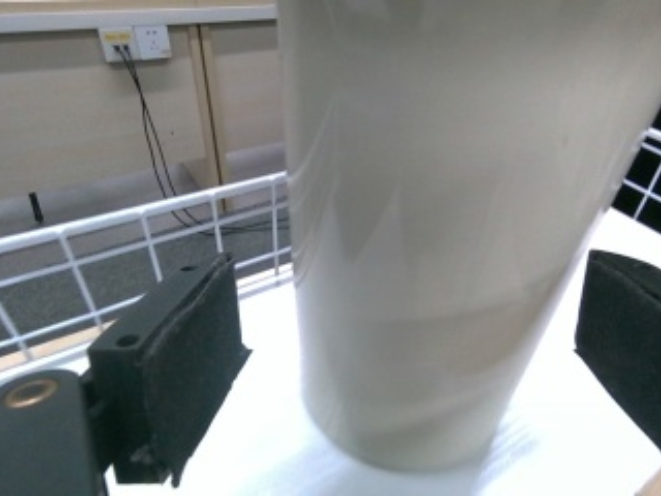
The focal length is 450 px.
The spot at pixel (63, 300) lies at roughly one hundred thirty-five centimetres from the camera.
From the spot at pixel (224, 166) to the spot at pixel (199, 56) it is thirty-eight centimetres.
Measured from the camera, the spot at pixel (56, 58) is one hundred twenty-two centimetres away.
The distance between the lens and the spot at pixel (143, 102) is one hundred thirty-nine centimetres.
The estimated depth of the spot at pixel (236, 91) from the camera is one hundred fifty-three centimetres.
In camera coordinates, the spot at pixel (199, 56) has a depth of one hundred forty centimetres.
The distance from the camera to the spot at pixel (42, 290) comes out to one hundred thirty-eight centimetres.
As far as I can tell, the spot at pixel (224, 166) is one hundred sixty-four centimetres from the camera.
